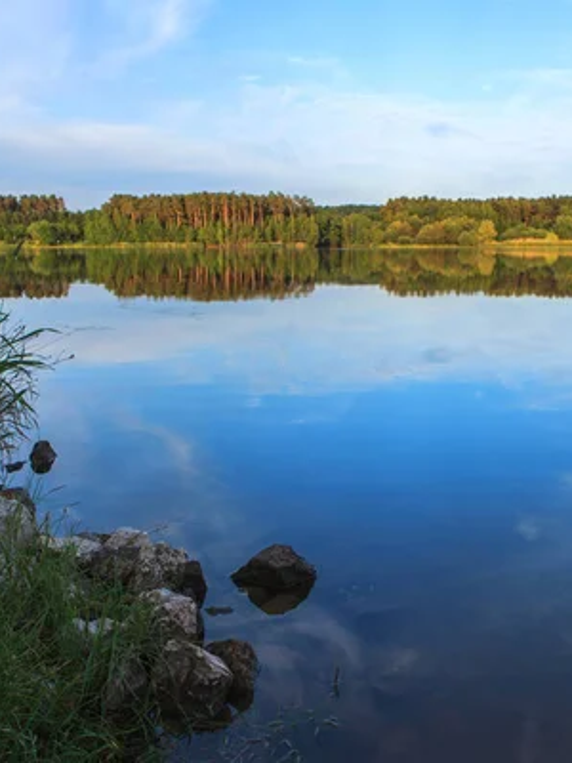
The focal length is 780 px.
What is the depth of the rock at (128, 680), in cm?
443.4
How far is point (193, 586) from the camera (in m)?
6.277
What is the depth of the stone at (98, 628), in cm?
459.0
